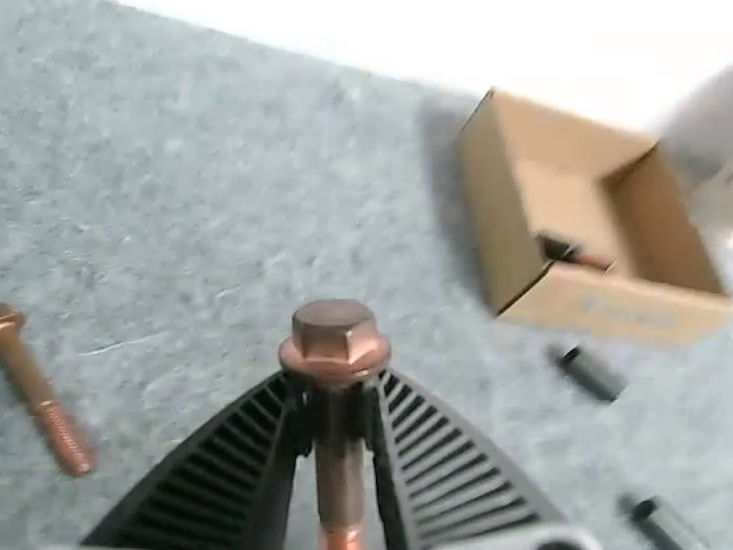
1. Is it more than 8.1 inches from the camera to the copper bolt near (x=333, y=369)?
no
2. Is it more than 18 inches from the camera to point (x=186, y=356)?
no
3. Is it more than 20 inches from the camera to point (x=205, y=226)?
no
4. Is it more than 2 inches from the camera to point (x=347, y=494)?
yes
5. Is it more than 30 inches from the camera to point (x=416, y=282)?
no
6. Is it more than 6 inches from the camera to point (x=13, y=327)?
yes
7. Camera-to-point (x=529, y=150) range (inches)?
approximately 18.5 inches
8. Point (x=721, y=395) from the copper bolt near (x=333, y=369), distance (inches)?
approximately 16.2 inches
